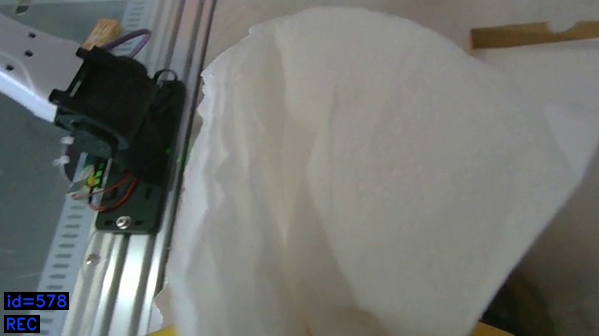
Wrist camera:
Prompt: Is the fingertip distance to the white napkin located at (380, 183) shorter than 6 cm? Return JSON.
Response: {"value": true}

